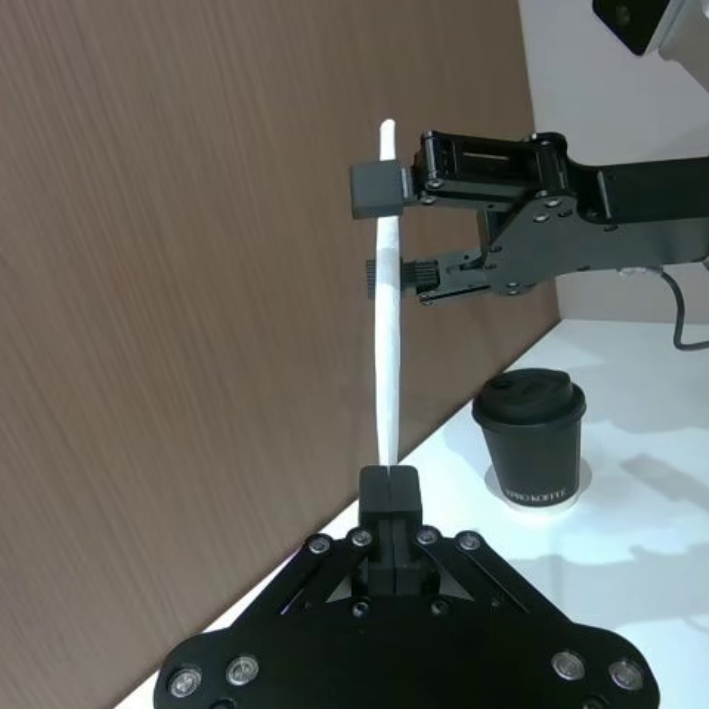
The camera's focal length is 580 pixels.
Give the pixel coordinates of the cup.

535,445

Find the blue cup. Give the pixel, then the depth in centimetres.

I don't see a blue cup.

